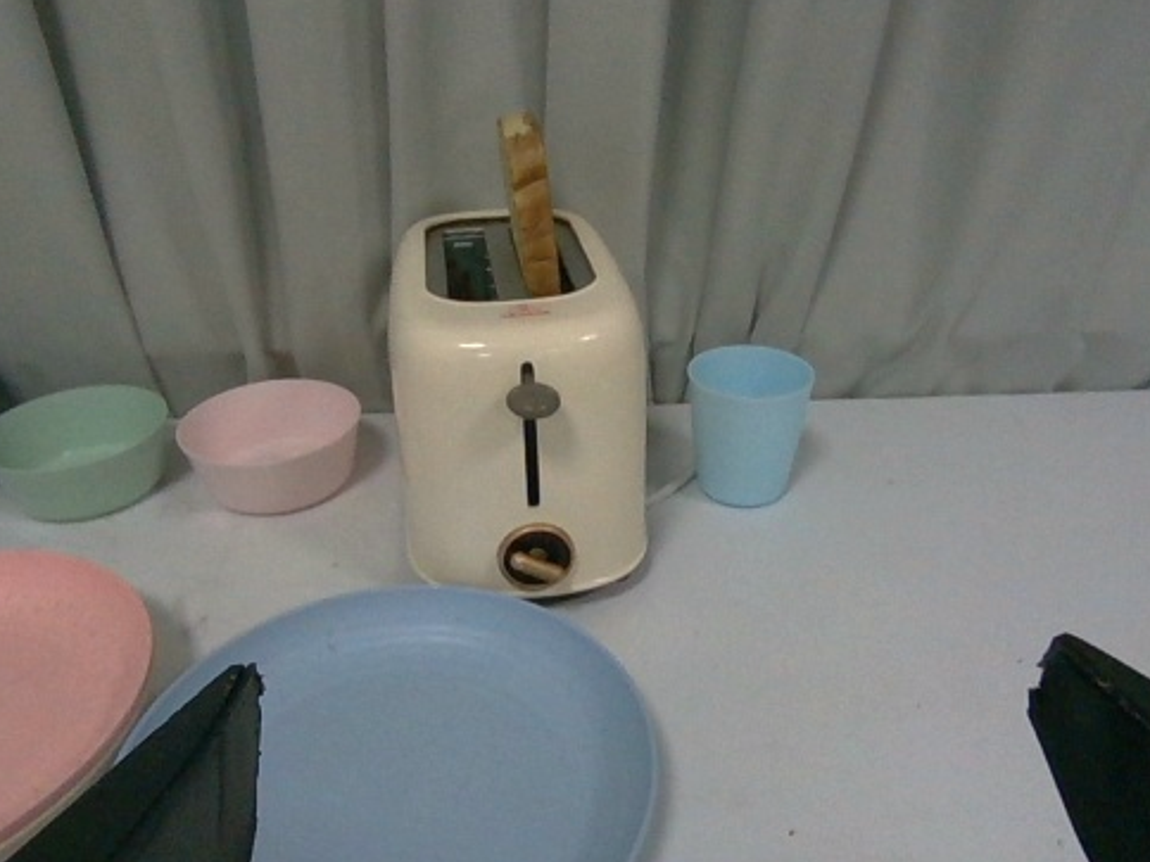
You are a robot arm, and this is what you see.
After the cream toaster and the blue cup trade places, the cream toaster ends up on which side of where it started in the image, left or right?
right
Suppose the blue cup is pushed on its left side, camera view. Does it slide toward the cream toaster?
no
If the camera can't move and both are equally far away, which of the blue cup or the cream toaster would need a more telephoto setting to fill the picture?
the blue cup
